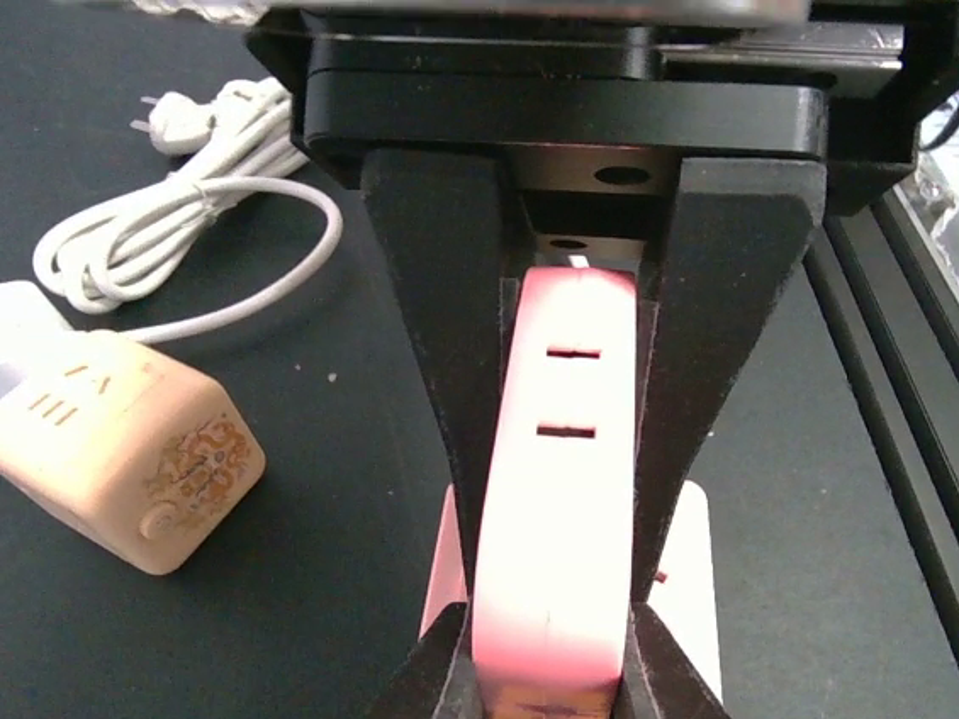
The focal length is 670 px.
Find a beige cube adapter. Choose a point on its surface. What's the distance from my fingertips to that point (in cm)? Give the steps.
Where the fingertips would meet: pixel (549, 641), depth ~ 9.6 cm
Beige cube adapter: pixel (126, 441), depth ~ 20.1 cm
Ahead = object depth - fingertip depth = 20.1 - 9.6 = 10.5 cm
Right of the fingertips ~ -12.8 cm
Down from the fingertips ~ -2.4 cm
Total distance = sqrt(ahead**2 + right**2 + down**2) = sqrt(10.5**2 + (-12.8)**2 + (-2.4)**2) = 16.7 cm
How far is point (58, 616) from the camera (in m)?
0.226
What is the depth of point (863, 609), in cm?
22.6
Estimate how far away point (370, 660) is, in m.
0.217
